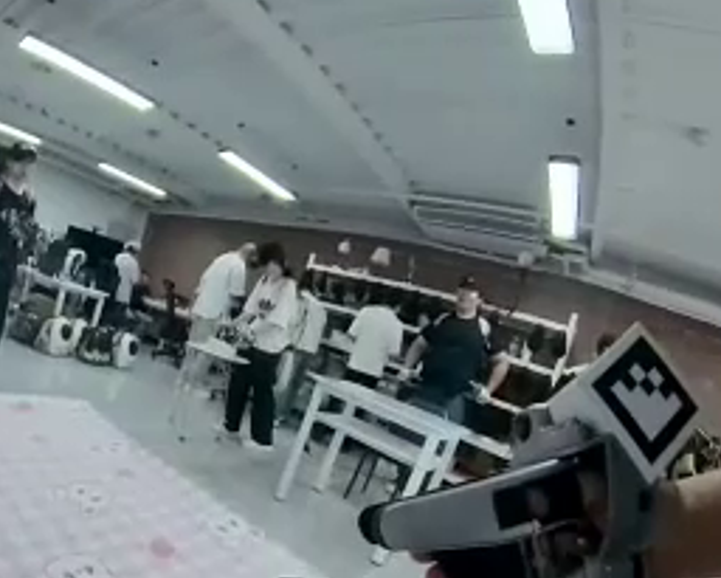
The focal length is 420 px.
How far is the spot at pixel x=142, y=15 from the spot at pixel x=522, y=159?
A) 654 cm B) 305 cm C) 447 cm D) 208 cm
B) 305 cm
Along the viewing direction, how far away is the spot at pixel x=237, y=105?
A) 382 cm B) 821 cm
A) 382 cm
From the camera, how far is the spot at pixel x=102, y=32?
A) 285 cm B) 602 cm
A) 285 cm
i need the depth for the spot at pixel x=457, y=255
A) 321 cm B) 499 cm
B) 499 cm
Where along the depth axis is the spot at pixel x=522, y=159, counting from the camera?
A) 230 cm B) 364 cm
B) 364 cm
